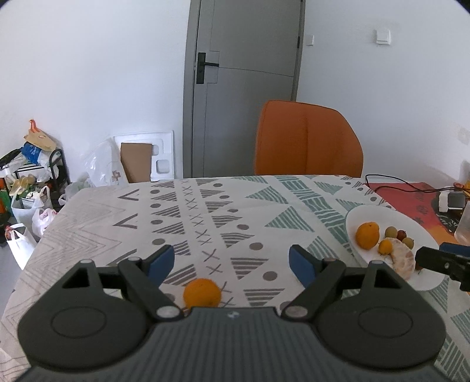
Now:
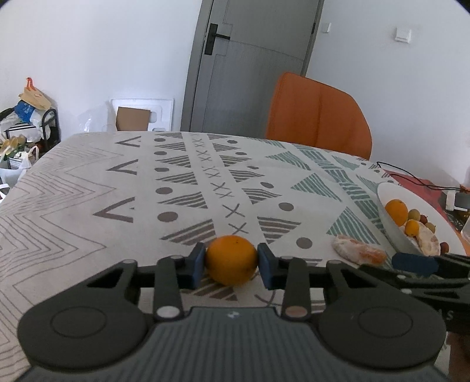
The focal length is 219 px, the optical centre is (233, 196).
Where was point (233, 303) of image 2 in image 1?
hidden
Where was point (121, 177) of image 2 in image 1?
[124, 232]
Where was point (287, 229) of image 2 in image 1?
[255, 266]
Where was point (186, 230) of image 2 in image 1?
[174, 273]
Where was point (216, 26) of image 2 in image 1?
[204, 54]
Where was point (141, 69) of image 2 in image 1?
[138, 105]
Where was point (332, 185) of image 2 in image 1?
[307, 216]
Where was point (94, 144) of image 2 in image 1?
[100, 200]
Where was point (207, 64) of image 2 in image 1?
[200, 93]
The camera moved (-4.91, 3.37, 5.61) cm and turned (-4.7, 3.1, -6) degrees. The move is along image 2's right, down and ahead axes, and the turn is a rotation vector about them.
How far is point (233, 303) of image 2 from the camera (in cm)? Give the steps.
Match in image 1: hidden, so can't triangulate
Estimated depth ≈ 14.2 cm
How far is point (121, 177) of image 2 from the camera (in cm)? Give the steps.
Match in image 1: (124, 232)
Lens distortion: too large to triangulate
Estimated depth ≈ 23.2 cm
